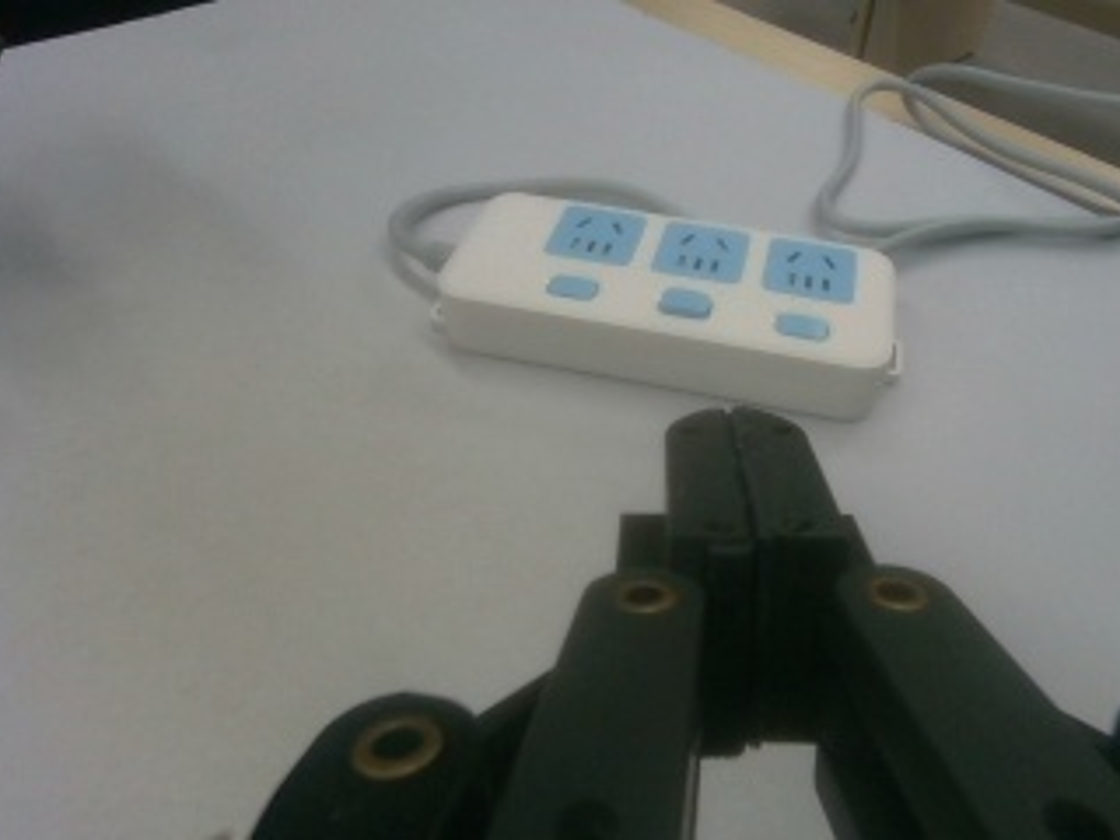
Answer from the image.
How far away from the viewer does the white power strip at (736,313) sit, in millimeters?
The white power strip at (736,313) sits about 273 millimeters away.

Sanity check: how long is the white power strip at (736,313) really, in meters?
Probably 0.167 meters.

